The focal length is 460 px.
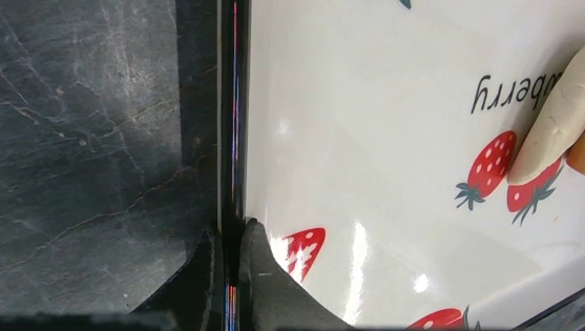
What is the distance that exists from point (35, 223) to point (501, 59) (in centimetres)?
18.6

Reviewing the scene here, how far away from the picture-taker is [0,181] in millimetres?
105

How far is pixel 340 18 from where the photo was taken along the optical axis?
0.472ft

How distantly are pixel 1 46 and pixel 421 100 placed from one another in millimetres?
143

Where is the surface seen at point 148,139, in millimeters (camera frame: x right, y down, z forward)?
(-41, -7, 124)

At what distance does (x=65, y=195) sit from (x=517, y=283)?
29.0cm

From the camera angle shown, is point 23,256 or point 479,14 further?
point 479,14

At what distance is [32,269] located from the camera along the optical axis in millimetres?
118

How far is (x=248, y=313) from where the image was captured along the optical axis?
0.083 metres

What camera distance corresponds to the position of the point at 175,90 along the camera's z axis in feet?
0.406

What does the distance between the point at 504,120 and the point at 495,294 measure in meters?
0.130

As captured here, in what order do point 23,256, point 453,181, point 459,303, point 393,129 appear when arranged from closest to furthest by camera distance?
point 23,256, point 393,129, point 453,181, point 459,303

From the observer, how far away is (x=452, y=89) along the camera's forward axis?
189mm

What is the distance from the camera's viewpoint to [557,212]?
298mm

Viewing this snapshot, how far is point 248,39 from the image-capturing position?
0.128 metres

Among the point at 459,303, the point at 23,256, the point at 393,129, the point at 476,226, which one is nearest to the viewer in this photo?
the point at 23,256

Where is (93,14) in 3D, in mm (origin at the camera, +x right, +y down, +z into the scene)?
(-47, -36, 104)

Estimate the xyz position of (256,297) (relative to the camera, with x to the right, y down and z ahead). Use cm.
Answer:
(-0.7, 2.6, 8.9)

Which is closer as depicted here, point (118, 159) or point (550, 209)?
point (118, 159)

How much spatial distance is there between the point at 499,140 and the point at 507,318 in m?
0.162

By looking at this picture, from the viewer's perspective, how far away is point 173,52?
0.391ft

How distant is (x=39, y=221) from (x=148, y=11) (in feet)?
0.205

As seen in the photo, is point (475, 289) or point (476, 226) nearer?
point (476, 226)
